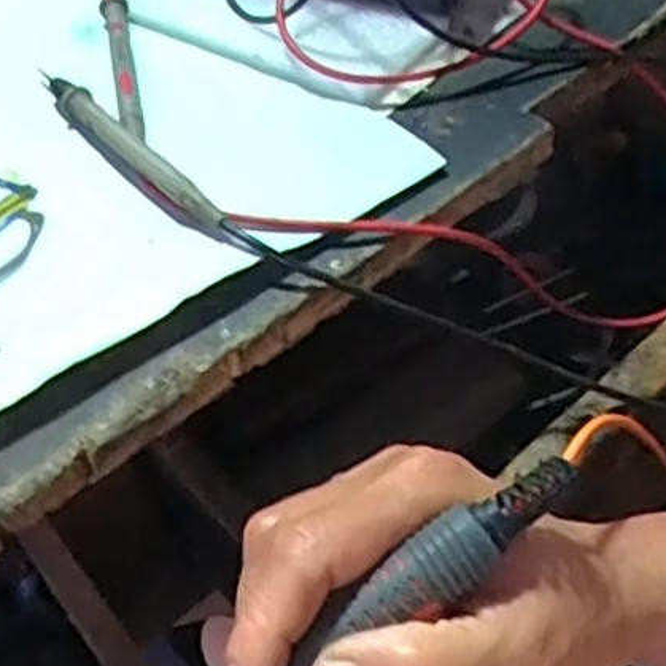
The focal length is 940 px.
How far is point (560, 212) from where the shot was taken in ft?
1.867

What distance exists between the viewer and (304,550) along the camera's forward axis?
248 millimetres

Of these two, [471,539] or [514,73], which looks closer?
[471,539]

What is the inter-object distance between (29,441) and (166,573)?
218mm

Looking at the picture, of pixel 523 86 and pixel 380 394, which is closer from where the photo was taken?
pixel 523 86

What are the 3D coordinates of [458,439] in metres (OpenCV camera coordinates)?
(0.065, 0.054, 0.495)

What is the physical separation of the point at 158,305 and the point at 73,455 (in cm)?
5.5

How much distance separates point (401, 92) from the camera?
0.377 m

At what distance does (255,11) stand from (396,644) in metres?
0.274

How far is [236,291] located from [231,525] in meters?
0.098

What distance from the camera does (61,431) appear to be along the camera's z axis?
29.0 centimetres

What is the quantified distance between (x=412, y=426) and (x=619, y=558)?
199mm

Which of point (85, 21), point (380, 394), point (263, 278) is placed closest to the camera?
point (263, 278)

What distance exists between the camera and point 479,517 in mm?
256

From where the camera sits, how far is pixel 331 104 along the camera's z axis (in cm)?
38.0

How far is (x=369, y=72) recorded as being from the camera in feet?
1.218

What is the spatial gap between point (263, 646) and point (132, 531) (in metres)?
0.258

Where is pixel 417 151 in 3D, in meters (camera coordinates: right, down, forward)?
(0.032, -0.070, 0.359)

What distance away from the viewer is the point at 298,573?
246 mm

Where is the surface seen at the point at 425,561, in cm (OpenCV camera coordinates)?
(2.4, 5.9, 25.2)

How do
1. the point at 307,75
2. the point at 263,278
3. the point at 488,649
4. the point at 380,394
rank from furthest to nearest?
the point at 380,394 → the point at 307,75 → the point at 263,278 → the point at 488,649

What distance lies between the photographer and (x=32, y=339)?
1.001 ft
